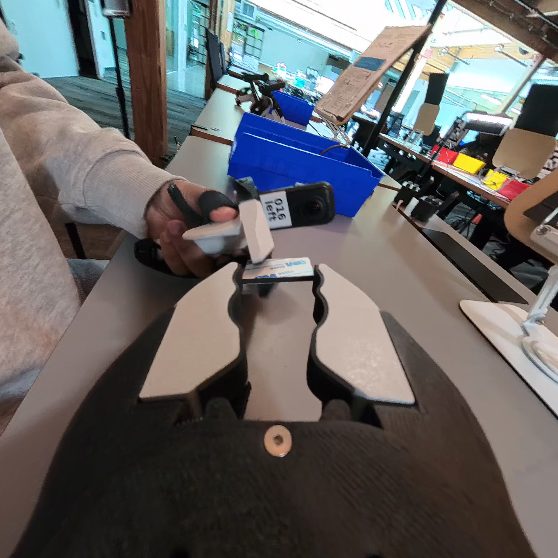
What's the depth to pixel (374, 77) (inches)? 39in
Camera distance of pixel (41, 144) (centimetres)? 22cm
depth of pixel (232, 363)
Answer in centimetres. 7cm
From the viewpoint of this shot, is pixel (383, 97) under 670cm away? yes
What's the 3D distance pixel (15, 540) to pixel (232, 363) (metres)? 0.15m
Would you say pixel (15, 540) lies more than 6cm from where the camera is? yes
